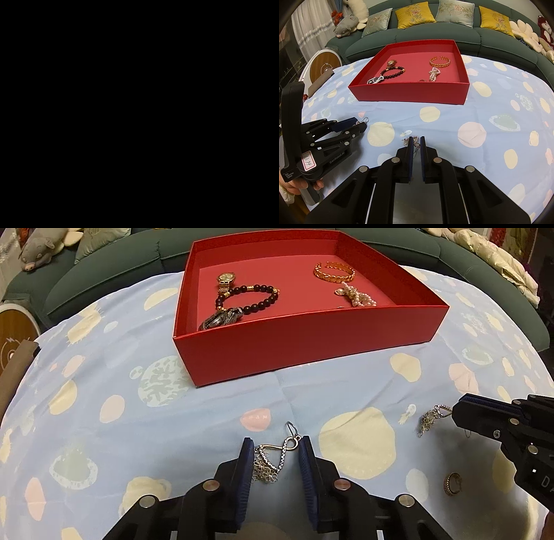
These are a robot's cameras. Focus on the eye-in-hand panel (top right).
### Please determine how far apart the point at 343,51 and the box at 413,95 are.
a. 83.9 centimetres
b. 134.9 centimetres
b

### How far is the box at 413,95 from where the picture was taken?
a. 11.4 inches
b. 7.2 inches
b

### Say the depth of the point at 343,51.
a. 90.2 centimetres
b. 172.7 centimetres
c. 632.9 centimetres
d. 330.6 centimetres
a

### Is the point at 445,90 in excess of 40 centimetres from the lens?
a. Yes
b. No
b

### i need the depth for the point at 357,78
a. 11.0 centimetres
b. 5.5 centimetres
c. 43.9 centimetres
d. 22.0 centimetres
d

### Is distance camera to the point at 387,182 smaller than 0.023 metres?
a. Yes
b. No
b

